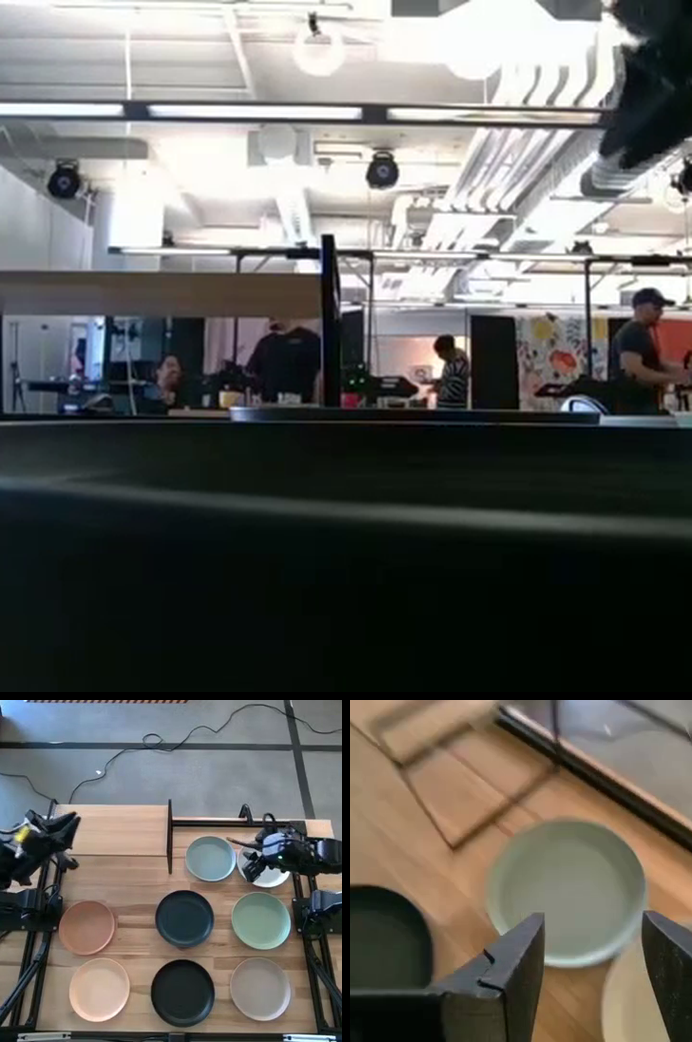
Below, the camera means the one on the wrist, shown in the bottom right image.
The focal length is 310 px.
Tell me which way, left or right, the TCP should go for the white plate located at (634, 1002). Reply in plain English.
It's right for the white plate located at (634, 1002).
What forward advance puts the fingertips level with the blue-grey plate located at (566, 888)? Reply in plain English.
Looks like 24.7 cm.
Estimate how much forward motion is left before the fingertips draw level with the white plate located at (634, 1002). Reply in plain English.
Still 15.3 cm.
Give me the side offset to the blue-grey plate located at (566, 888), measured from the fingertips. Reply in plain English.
Probably 0.9 cm left.
